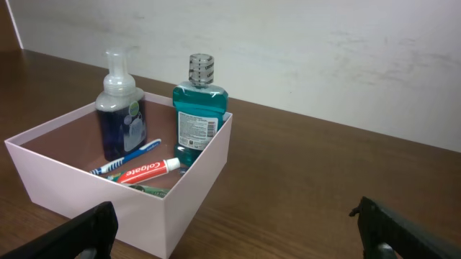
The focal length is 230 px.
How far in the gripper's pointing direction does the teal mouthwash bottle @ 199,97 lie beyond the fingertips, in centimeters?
That'd be 23.2 centimeters.

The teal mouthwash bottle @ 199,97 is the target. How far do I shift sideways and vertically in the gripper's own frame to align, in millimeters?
Aligning the claw with the teal mouthwash bottle @ 199,97 in the gripper frame takes 41 millimeters to the left and 22 millimeters down.

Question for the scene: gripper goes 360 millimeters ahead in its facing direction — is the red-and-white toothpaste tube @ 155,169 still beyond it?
No

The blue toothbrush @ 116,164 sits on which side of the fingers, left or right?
Left, I think.

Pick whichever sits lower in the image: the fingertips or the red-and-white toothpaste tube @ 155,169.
In the image, the fingertips appear lower than the red-and-white toothpaste tube @ 155,169.

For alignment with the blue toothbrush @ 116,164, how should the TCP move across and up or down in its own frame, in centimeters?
To line the gripper up with the blue toothbrush @ 116,164 in its own frame, it should move 17.2 centimeters to the left and 12.6 centimeters down.

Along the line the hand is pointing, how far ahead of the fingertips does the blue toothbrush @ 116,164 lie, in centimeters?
Around 22.7 centimeters to go.

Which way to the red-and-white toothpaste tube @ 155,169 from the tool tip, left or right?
Left, I think.

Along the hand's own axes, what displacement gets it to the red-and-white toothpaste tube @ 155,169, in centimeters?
Shift 10.8 centimeters to the left, 12.5 centimeters down and 21.4 centimeters forward.

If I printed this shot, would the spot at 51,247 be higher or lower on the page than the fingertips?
The spot at 51,247 is lower in the shot.

